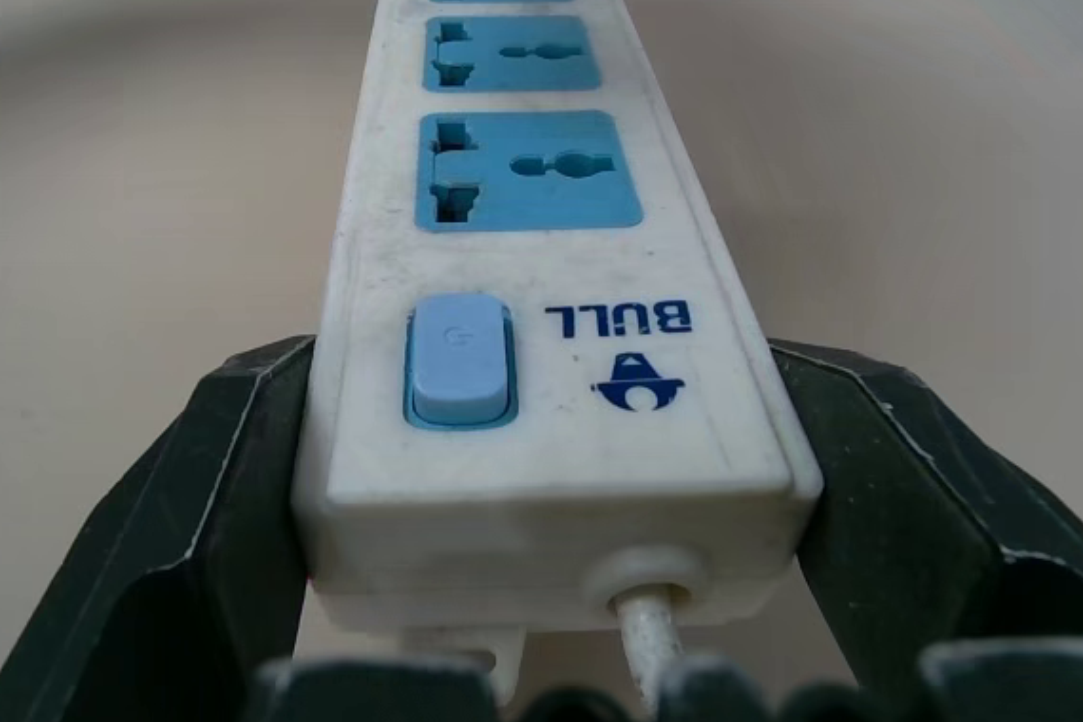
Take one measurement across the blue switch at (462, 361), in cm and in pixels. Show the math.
Physical size ≈ 1.1 cm
Edge pixels: (409, 361), (510, 361)
Apparent size = 510 − 409 = 101 px
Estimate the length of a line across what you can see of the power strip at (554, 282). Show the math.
Physical size ≈ 5.5 cm
Edge pixels: (316, 356), (719, 232)
Apparent size = √((719 − 316)² + (356 − 232)²) = 422 px
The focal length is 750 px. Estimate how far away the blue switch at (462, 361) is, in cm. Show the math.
Depth = focal length × physical size ÷ apparent size = 750 × 1.1 ÷ 101 = 8.2 cm
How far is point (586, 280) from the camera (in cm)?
9.4
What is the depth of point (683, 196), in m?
0.108
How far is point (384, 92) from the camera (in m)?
0.133
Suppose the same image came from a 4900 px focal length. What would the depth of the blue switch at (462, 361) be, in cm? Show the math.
Depth = focal length × physical size ÷ apparent size = 4900 × 1.1 ÷ 101 = 53.4 cm
